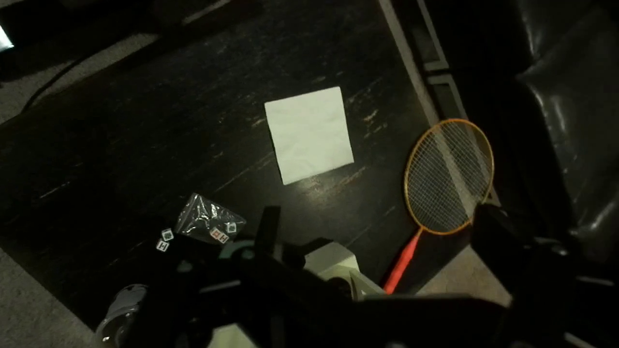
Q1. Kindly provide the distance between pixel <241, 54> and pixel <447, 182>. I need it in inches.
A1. ~22.7 inches

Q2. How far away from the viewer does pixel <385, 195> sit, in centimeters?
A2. Looks like 82.5 centimeters.

